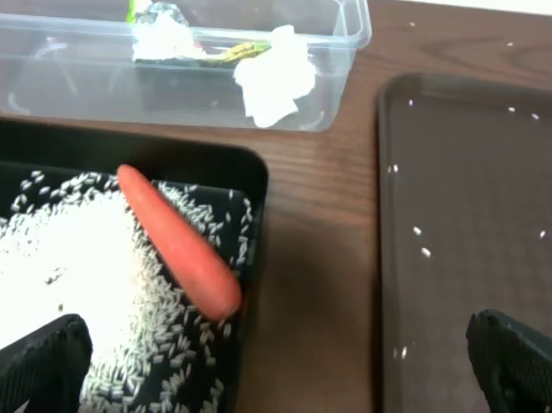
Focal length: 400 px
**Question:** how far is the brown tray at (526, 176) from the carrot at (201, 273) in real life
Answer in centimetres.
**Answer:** 28.2

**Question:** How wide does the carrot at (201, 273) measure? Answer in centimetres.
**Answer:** 2.6

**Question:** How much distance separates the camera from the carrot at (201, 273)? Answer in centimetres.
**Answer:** 24.0

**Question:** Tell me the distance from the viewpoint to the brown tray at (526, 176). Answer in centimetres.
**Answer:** 34.0

